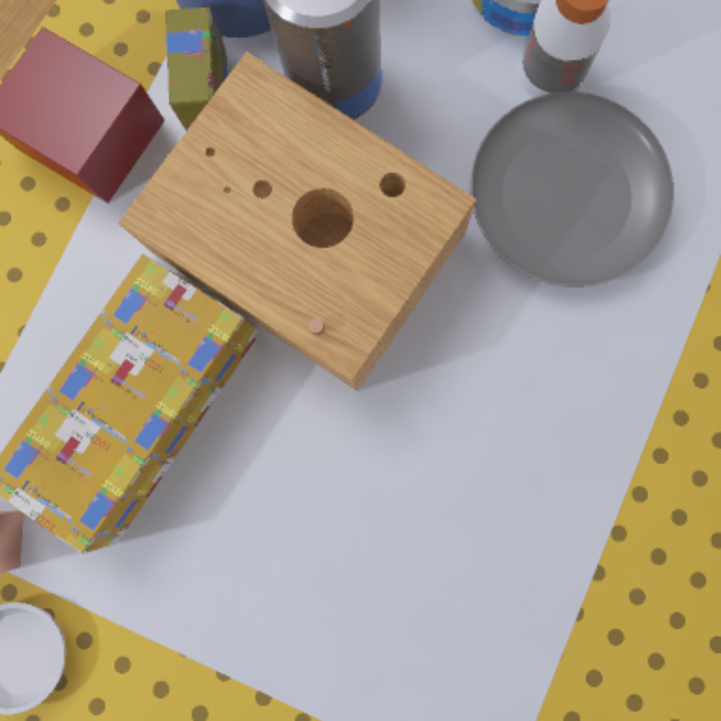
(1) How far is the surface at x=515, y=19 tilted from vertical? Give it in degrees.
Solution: 1
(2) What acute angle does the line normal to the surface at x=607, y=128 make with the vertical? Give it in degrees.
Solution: 23
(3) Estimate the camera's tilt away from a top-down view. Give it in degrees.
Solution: 8
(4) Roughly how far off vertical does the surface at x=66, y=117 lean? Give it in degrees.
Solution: 90
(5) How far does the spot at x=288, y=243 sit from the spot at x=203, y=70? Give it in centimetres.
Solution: 13.1
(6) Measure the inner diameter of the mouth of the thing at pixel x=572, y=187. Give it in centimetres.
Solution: 13.3
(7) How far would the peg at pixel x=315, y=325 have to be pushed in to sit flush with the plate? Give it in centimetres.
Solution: 0.9
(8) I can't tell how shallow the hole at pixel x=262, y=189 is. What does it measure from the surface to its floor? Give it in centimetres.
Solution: 0.9
